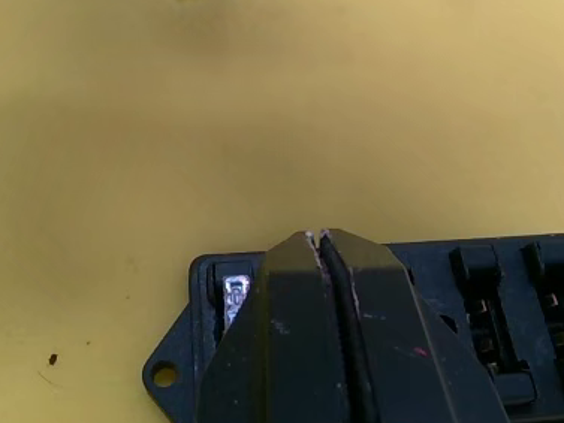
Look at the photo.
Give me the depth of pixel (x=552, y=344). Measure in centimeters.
11.4 cm.

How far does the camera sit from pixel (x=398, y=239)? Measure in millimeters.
142 mm.

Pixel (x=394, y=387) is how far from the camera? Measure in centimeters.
6.1 cm.

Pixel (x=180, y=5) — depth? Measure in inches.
6.2 in.

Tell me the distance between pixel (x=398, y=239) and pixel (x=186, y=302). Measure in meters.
0.052 m.

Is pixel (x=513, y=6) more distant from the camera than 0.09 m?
Yep.

